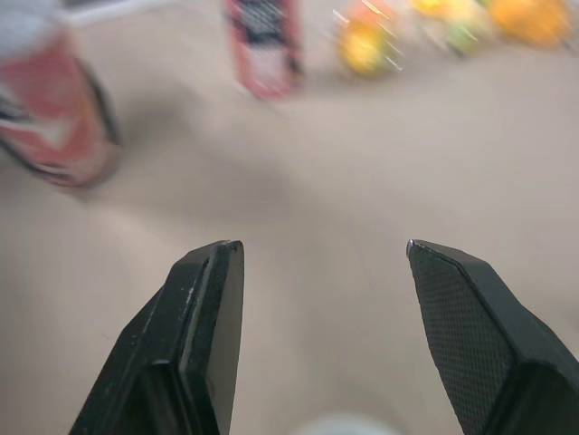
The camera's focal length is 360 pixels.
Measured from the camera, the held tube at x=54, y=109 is 0.227 m away.
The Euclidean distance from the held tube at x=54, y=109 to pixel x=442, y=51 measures 0.386 m.
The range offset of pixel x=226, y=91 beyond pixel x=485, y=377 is 0.314 m.
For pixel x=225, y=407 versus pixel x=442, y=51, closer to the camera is pixel x=225, y=407.
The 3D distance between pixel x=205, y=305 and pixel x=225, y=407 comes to 0.020 m.
